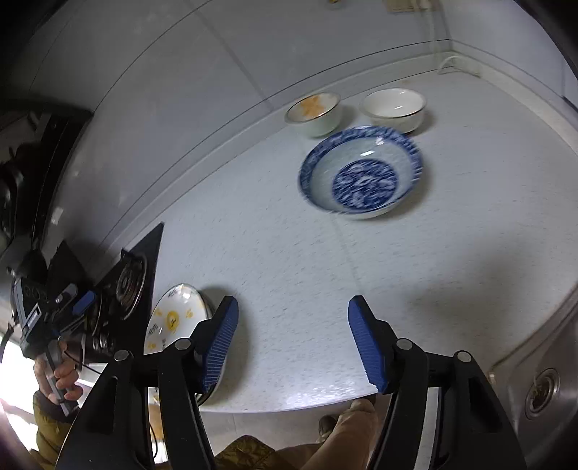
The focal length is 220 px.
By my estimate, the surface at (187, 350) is 0.07 m from the camera.
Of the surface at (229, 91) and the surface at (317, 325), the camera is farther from the surface at (229, 91).
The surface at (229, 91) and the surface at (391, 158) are 0.40 m apart.
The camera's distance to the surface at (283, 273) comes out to 0.30 m.
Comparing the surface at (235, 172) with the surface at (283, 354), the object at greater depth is the surface at (235, 172).
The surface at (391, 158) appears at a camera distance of 0.29 m.
